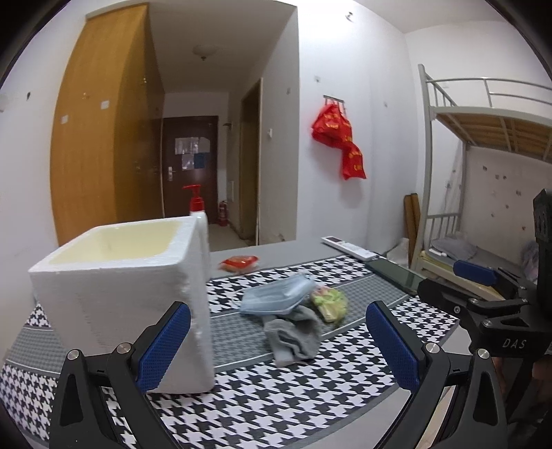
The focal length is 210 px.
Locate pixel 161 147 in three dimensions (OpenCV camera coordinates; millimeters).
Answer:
(-2063, -1646, 3096)

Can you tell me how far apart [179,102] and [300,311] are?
162.95 inches

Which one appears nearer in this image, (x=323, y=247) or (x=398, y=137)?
(x=323, y=247)

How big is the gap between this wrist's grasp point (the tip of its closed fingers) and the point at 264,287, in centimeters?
18.9

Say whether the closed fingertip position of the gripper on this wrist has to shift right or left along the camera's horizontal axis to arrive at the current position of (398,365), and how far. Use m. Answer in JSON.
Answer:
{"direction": "right", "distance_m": 0.051}

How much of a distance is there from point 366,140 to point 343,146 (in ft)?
1.231

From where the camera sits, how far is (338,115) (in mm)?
1313

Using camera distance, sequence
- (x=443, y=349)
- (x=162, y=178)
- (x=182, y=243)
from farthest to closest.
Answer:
1. (x=162, y=178)
2. (x=443, y=349)
3. (x=182, y=243)

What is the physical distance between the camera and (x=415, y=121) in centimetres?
180.4

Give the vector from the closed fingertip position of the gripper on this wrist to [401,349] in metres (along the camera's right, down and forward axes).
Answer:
(0.052, 0.010, -0.062)

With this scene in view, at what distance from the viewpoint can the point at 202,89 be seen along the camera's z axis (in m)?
2.946

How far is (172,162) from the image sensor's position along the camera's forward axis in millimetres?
3266

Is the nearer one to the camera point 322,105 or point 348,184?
point 322,105

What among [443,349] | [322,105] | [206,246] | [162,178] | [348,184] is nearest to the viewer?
[443,349]

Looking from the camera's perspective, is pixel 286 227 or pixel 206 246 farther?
pixel 286 227

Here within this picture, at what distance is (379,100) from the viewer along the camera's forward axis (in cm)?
152.7

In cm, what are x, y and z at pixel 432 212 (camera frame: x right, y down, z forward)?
(171.8, -31.2, 189.1)

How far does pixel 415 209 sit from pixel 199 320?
2500mm

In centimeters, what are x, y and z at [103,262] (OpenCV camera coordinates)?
(-13.6, 1.7, 12.4)

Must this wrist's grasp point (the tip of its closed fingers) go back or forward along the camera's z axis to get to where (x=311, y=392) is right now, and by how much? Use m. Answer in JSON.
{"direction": "forward", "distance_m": 0.061}

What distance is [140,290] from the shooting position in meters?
0.130

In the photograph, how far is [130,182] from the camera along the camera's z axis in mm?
1454

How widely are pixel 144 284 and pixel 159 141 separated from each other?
3.865 m

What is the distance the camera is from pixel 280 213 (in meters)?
1.779

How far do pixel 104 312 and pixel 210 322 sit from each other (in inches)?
7.90

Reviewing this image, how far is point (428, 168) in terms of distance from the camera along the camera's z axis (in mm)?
1071

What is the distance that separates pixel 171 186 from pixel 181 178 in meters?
0.236
